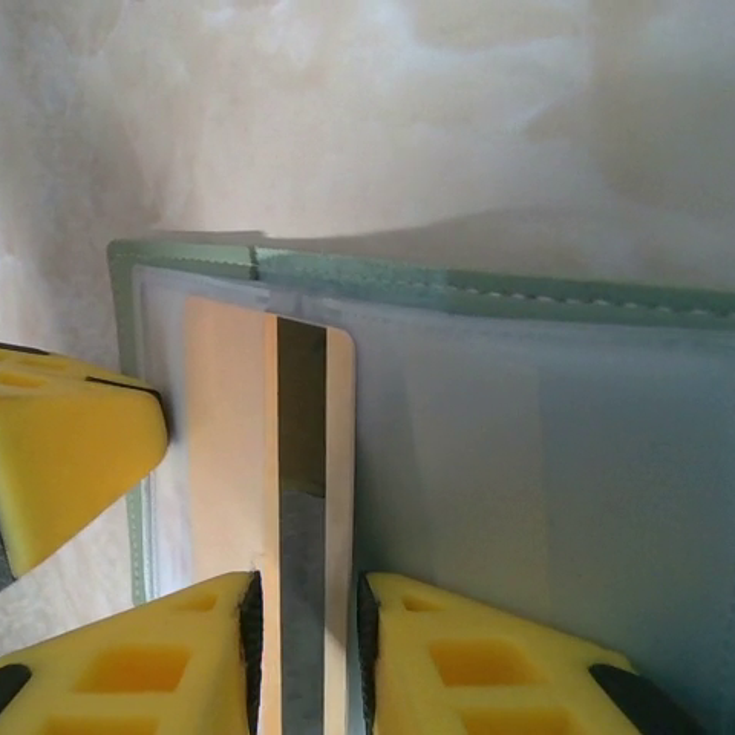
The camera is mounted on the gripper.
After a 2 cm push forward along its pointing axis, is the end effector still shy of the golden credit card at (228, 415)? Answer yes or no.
Yes

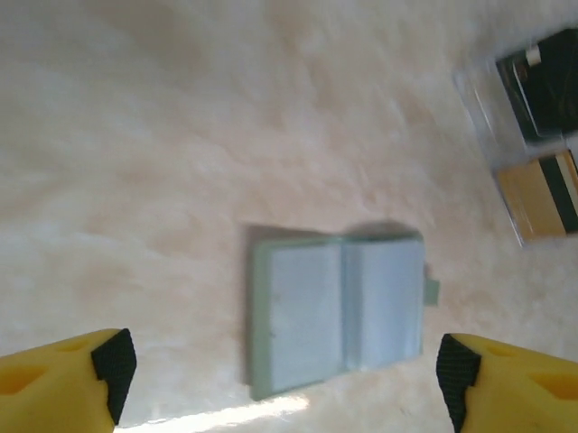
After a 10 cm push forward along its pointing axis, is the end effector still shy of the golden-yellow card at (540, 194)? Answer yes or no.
Yes

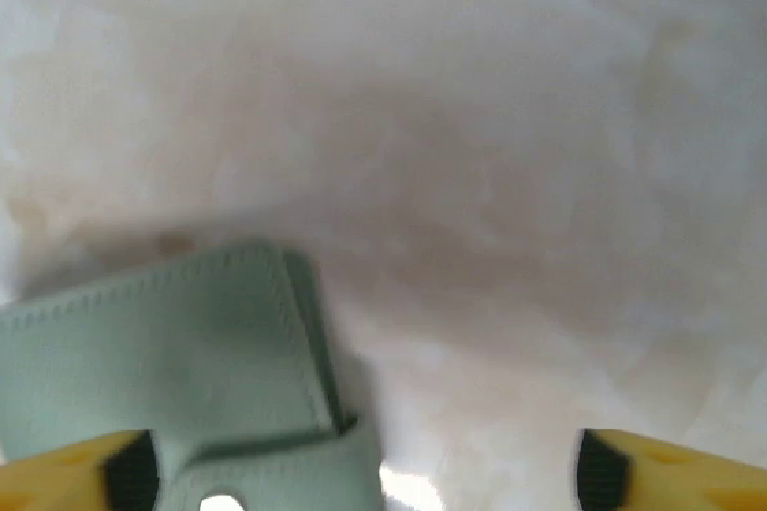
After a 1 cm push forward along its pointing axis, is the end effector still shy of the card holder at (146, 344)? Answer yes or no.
Yes

